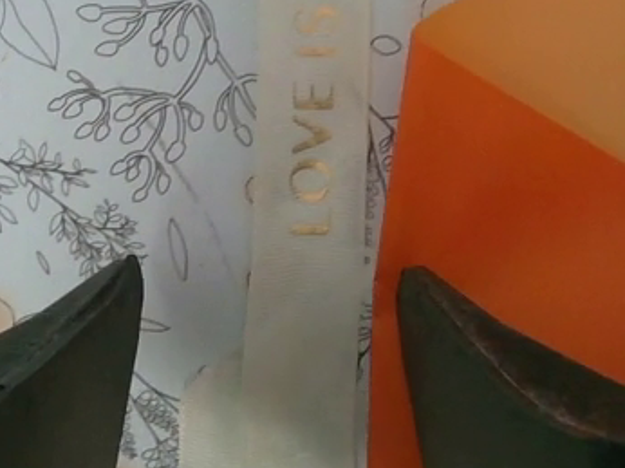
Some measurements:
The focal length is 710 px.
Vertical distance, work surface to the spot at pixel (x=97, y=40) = 0.0 cm
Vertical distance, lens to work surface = 15.6 cm
